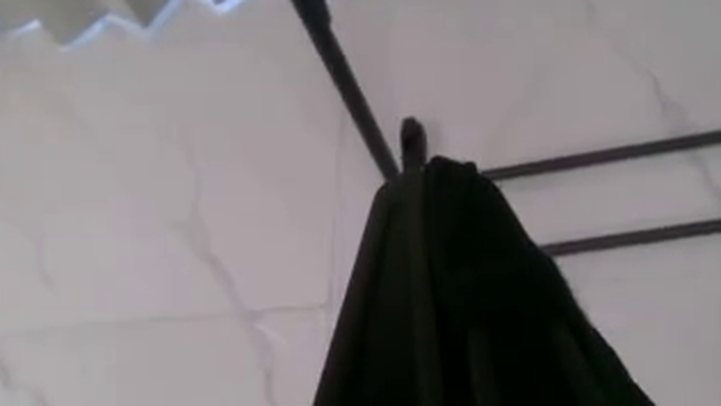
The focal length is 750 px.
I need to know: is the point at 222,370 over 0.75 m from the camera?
Yep.

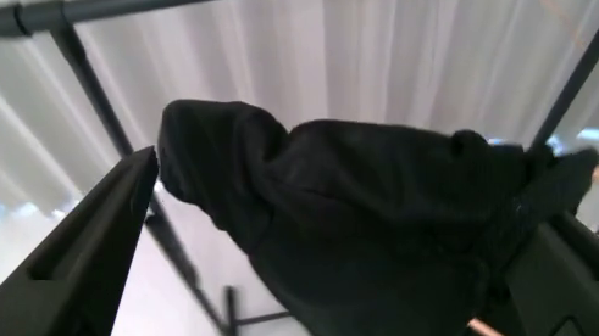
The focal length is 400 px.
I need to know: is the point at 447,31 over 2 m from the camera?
Nope.

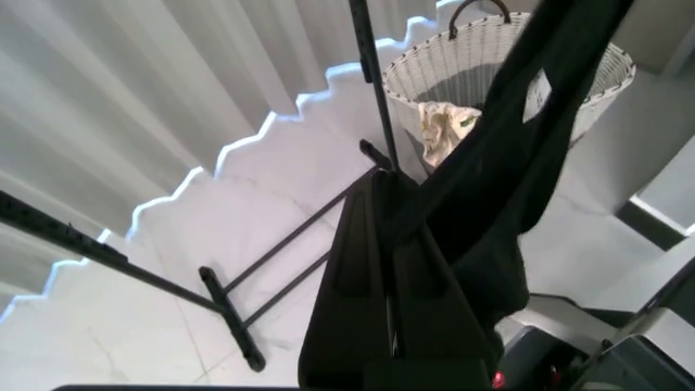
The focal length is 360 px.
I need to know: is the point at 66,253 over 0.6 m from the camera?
Yep.

